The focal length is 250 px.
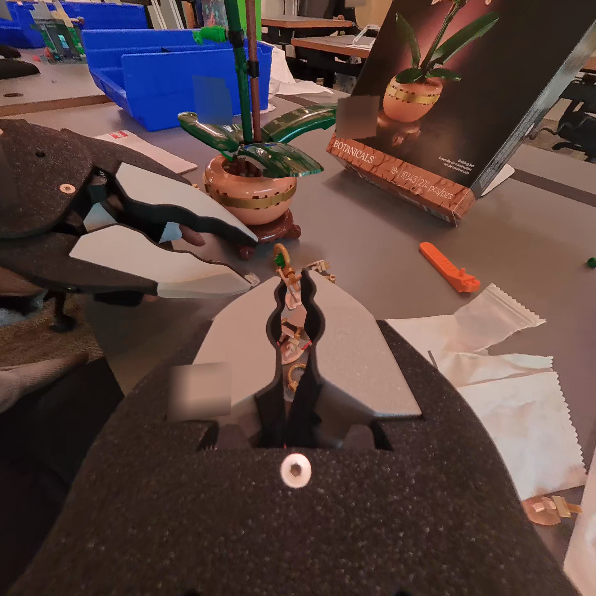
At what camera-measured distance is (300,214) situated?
303mm

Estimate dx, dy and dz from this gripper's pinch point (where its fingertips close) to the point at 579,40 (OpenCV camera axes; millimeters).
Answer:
(216, -186, 48)

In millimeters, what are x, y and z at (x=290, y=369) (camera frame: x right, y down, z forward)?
(-5, 49, 173)

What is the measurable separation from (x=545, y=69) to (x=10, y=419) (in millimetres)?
527

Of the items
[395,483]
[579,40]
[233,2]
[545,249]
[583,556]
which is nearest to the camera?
[395,483]

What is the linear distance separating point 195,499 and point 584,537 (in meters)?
0.19

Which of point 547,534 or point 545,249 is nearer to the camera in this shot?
point 547,534

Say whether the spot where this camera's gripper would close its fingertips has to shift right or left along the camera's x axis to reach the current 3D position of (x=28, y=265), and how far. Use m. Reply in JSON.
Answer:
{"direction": "left", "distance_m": 0.120}

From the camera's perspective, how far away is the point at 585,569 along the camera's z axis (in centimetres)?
11.4

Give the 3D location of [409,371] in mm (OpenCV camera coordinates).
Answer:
(33, 22, 74)

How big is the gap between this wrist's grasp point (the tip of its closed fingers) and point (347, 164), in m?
0.27

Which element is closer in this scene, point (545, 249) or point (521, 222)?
point (545, 249)

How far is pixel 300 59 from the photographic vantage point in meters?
2.09

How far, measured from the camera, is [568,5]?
0.631 ft

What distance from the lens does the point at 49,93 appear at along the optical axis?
525mm

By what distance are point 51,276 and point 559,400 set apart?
275mm

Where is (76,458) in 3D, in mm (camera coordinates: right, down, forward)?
(-192, 139, 217)

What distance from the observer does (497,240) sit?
287mm

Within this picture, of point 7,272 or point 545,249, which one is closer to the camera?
point 7,272

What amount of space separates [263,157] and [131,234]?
3.58 inches

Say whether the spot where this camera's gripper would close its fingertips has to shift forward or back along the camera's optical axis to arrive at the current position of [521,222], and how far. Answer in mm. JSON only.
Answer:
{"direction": "forward", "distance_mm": 171}

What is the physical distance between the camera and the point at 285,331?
0.18 m

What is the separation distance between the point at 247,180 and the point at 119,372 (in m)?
0.17

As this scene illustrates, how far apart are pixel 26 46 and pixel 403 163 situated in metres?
1.44

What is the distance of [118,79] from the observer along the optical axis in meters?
0.51

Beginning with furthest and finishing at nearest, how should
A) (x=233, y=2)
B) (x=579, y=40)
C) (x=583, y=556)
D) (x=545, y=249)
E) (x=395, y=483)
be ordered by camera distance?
(x=545, y=249), (x=579, y=40), (x=233, y=2), (x=583, y=556), (x=395, y=483)

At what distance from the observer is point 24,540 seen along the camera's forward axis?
0.555 ft
